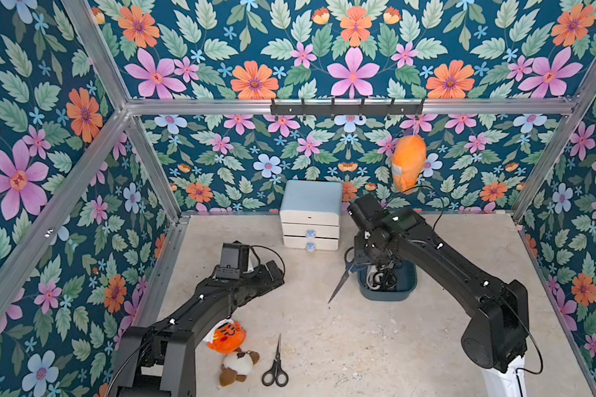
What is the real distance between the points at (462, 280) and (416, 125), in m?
0.60
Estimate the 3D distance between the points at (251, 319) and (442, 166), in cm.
74.5
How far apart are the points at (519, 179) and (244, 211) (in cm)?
93.0
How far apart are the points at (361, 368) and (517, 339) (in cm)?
42.2
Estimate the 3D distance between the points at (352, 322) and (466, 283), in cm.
46.0
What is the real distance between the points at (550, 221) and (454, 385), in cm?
60.3
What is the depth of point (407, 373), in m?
0.89
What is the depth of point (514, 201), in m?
1.24
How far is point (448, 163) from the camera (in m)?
1.12
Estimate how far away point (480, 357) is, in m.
0.57
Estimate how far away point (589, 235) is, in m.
0.94
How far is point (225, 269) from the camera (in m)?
0.74
